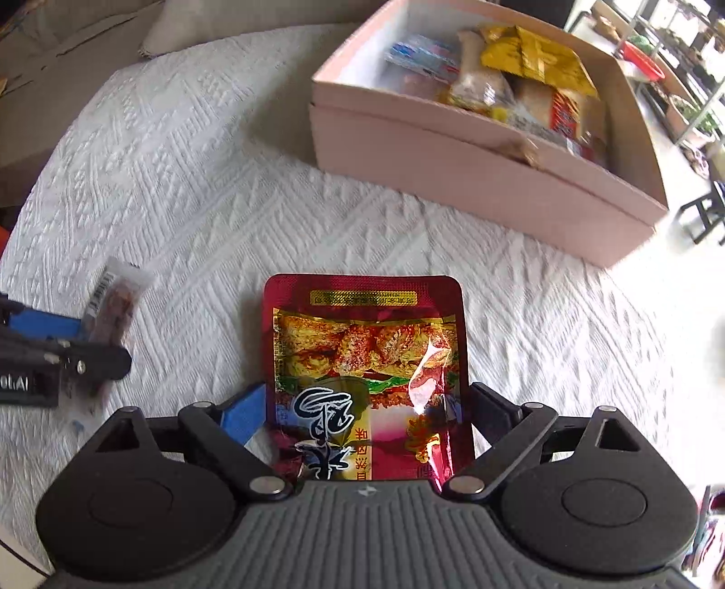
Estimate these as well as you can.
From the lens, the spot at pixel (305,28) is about 10.0 in away.
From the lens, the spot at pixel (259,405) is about 4.7 in away.
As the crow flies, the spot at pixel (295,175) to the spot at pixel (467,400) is 6.5 in.
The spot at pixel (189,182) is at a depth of 7.8 in.
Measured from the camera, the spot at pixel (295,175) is 7.8 in away.
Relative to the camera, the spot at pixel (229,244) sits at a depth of 7.2 in.
